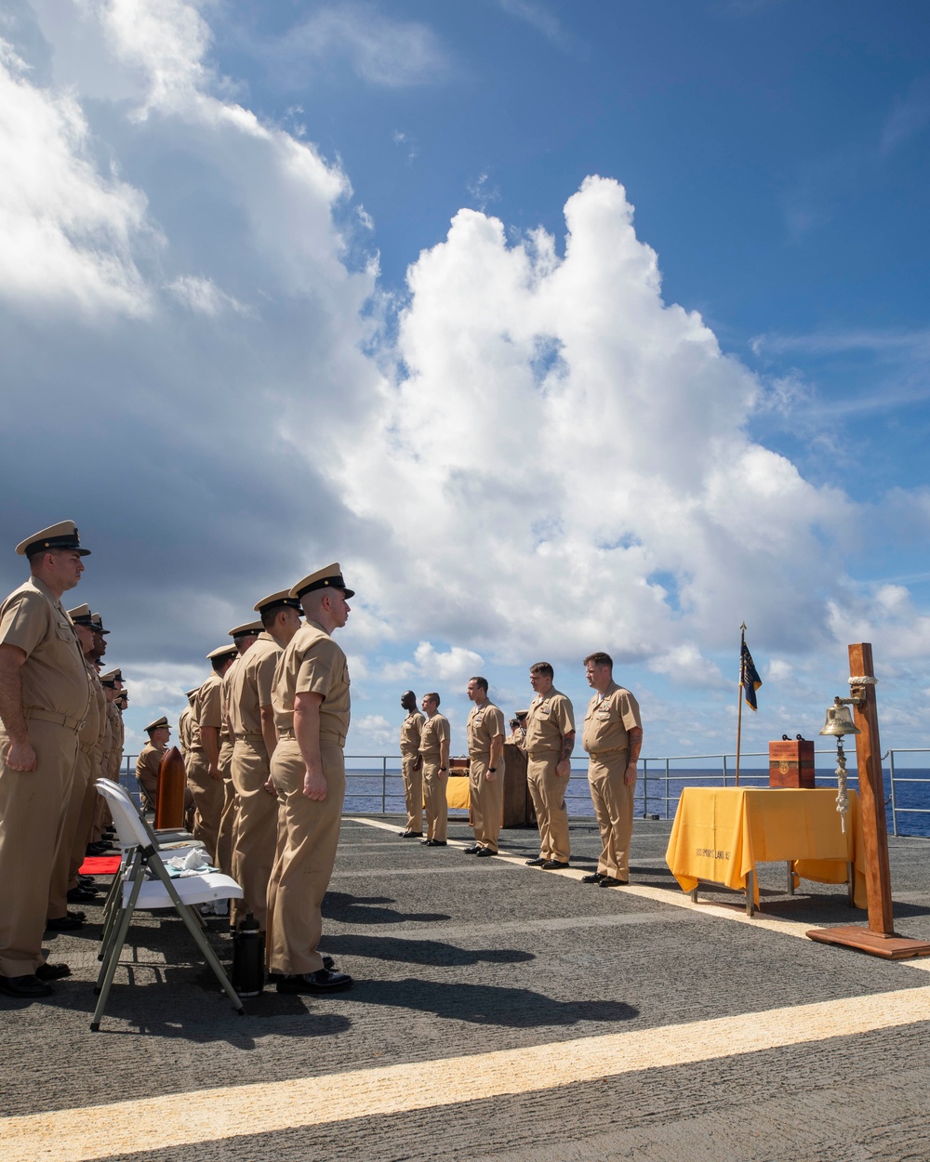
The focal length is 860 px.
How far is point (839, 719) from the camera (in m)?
5.35
